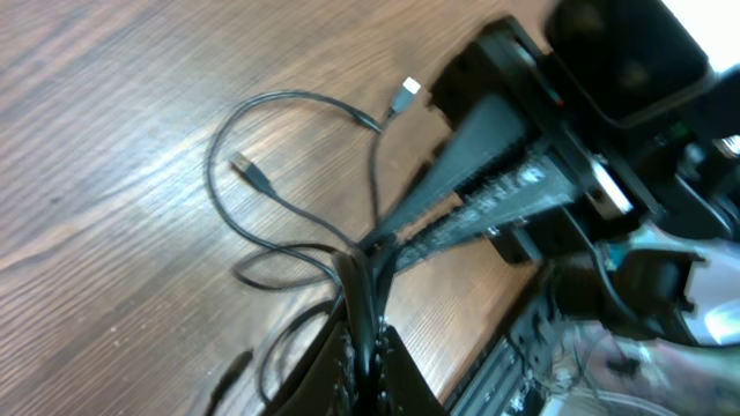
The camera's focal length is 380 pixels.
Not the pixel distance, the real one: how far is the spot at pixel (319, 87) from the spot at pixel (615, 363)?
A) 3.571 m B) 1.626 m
B
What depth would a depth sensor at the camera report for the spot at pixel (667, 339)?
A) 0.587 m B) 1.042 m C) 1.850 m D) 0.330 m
D
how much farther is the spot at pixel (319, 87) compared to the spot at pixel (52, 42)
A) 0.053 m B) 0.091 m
B
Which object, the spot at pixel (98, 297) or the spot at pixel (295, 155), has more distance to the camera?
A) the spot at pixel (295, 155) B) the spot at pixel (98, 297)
A
